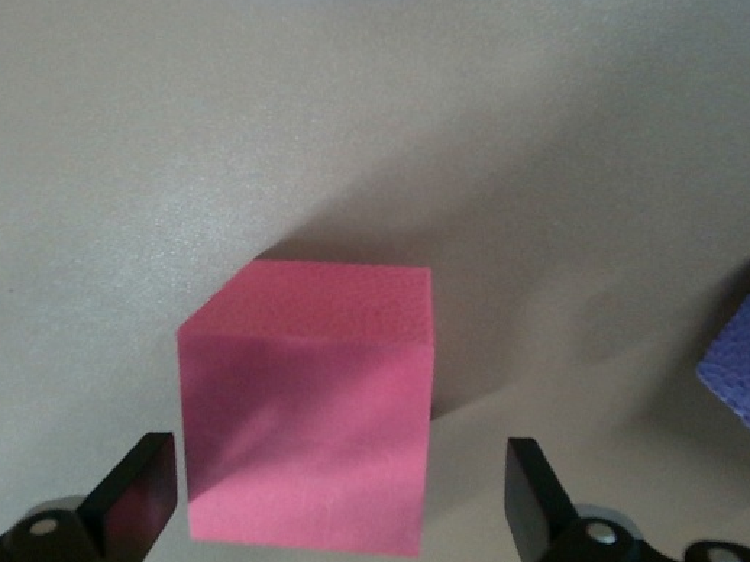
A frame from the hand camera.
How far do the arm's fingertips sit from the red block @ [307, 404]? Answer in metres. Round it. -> 0.04 m
